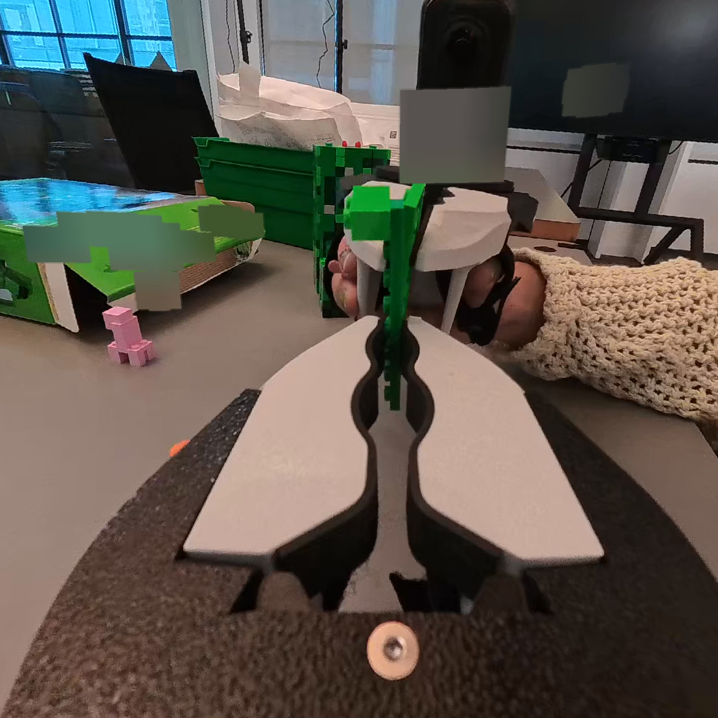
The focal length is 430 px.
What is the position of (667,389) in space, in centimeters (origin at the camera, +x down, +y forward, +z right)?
(2.0, 26.5, 20.0)

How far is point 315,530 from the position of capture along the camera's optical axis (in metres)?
0.07

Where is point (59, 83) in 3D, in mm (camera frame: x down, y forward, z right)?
(-2025, 3290, -2181)

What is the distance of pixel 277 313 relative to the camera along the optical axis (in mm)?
415

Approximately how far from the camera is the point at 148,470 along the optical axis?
0.758 feet

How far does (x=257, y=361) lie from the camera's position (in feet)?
1.09

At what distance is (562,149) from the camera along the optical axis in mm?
3516

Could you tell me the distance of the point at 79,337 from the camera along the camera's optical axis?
0.36m

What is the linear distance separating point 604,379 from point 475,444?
0.25m

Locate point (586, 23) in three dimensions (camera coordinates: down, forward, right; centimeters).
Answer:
(-173.3, 211.1, 118.0)

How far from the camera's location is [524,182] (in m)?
1.27

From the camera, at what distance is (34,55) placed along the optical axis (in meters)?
4.20

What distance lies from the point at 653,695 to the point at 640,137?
2982 millimetres

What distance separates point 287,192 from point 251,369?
0.35m

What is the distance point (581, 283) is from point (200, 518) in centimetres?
27.7

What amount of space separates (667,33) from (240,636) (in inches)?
119.84

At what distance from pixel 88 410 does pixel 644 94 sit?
9.602 ft

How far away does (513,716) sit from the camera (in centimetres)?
4.4
